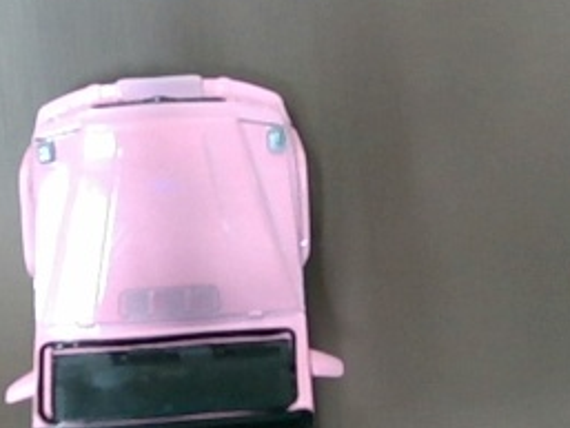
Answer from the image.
<question>Ignore everything else; how wide is the pink jeep toy at (165, 194) in cm? Number only.</question>
<answer>5.0</answer>
